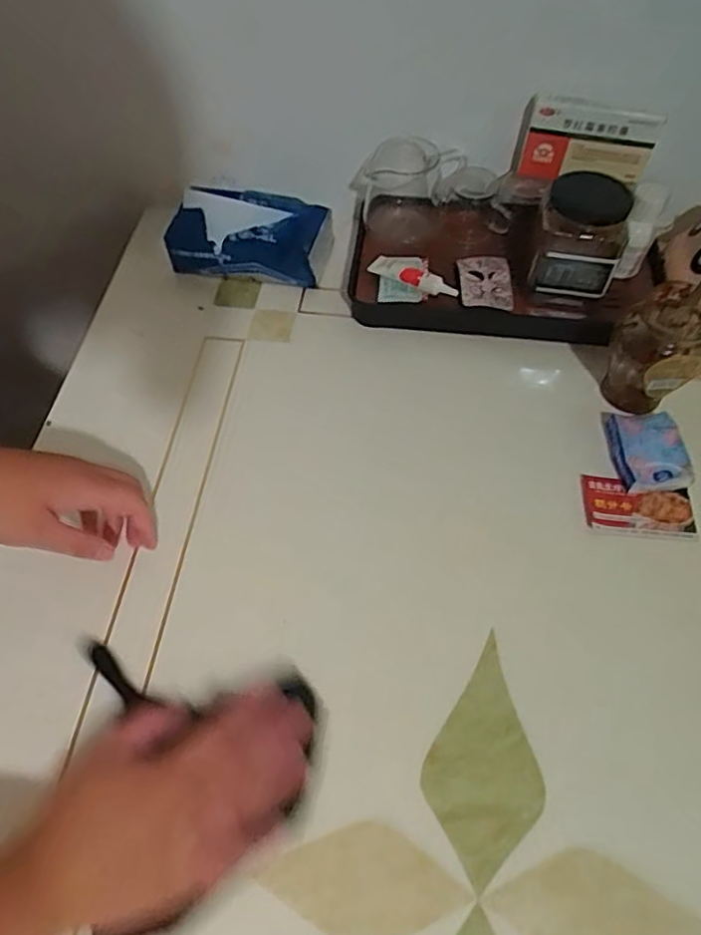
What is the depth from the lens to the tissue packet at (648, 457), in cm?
53.8
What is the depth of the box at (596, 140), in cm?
59.1
